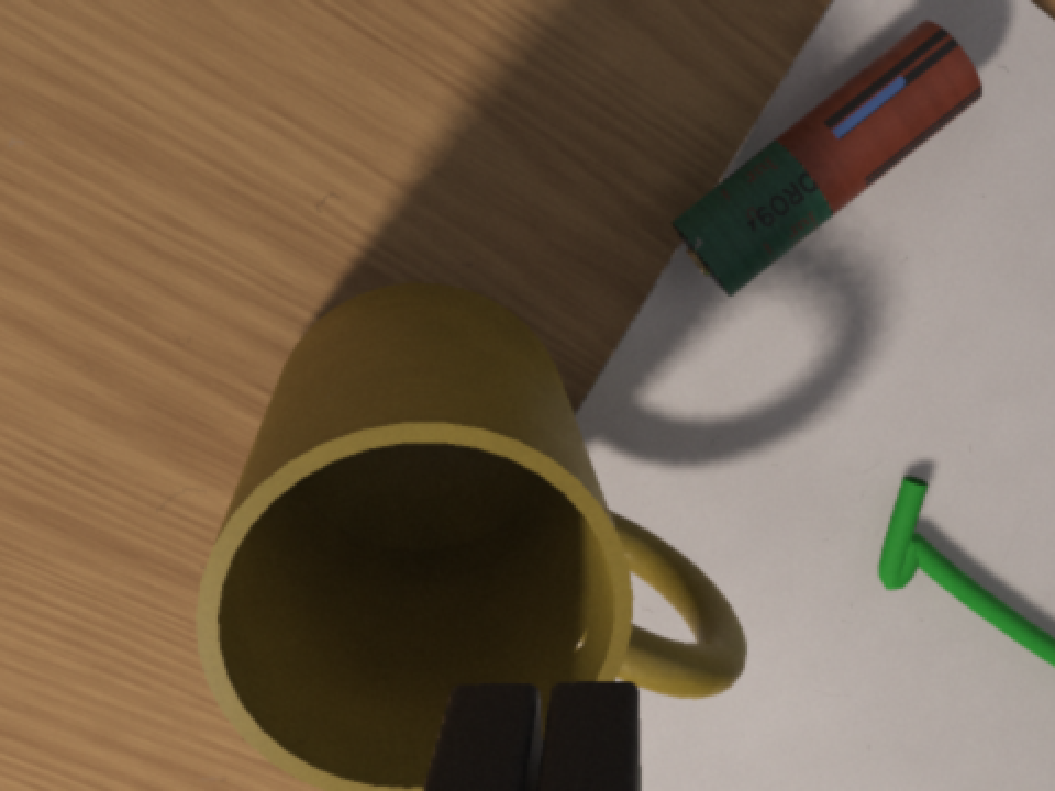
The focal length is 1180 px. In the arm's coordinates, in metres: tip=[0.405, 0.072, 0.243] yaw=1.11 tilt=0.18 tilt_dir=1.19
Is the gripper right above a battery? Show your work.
Battery: pixel (829, 157)
Spot straight below the gripper: (473, 312)
Offset right in the picture ≈ 0.075 m
Offset up in the picture ≈ 0.033 m
Picture right, in the arm's axes = (cos(yaw), sin(yaw)) = (cos(1.11), sin(1.11)) = (0.445, 0.896)
Picture up, in the arm's axes = (-sin(yaw), cos(yaw)) = (-0.896, 0.445)
Move = offset right * picture right + offset up * picture up = 0.075 * (0.445, 0.896) + 0.033 * (-0.896, 0.445) = (0.004, 0.082) m
Target = tip + move = (0.405, 0.072) + (0.004, 0.082) = (0.409, 0.154) m
Length of the move = sqrt(0.004^2 + 0.082^2) = 0.082 m
Lined up (within 0.02 m)? 0.082 >= 0.02, so no
